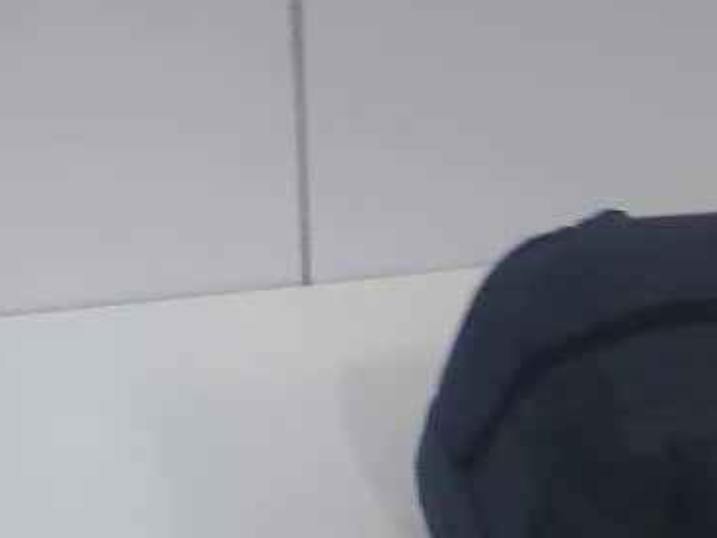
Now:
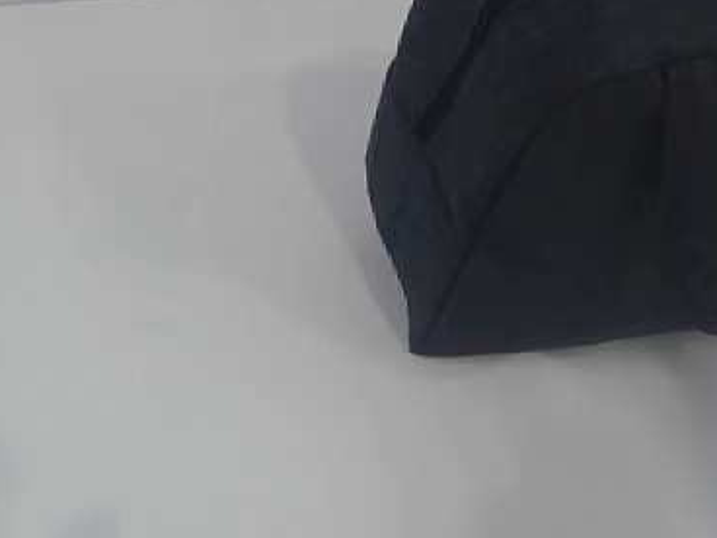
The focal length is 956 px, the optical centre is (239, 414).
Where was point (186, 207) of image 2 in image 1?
[248, 506]
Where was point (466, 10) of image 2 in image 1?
[496, 379]
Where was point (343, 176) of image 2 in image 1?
[396, 474]
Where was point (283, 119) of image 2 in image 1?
[339, 417]
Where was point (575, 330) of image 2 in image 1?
out of view
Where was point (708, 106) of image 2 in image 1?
out of view
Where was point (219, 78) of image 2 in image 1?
[280, 377]
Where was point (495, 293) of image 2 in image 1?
out of view
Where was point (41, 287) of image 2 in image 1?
out of view
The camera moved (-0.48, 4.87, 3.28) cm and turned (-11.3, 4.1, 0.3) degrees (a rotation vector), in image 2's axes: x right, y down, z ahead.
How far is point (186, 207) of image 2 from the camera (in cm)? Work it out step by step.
In image 1: (248, 506)
Lens distortion: small
Without the rotation = (248, 506) rotated by (11.3, -4.1, -0.3) degrees = (179, 317)
Parallax in y = 317 - 207 = 110 px
Pixels from centre = 317 - 414 = -97 px
Depth = (focal length * move down - pixels from centre * move ahead) / parallax = (956 * 4.87 - (-97) * 3.28) / 110 = (4655.72 - (-318.16)) / 110 = 4973.88 / 110 = 45.2 cm
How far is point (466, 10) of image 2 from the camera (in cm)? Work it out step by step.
In image 1: (496, 379)
Lens distortion: small
Without the rotation = (496, 379) rotated by (11.3, -4.1, -0.3) degrees = (429, 187)
Parallax in y = 187 - 10 = 177 px
Pixels from centre = 187 - 414 = -227 px
Depth = (focal length * move down - pixels from centre * move ahead) / parallax = (956 * 4.87 - (-227) * 3.28) / 177 = (4655.72 - (-744.56)) / 177 = 5400.28 / 177 = 30.5 cm
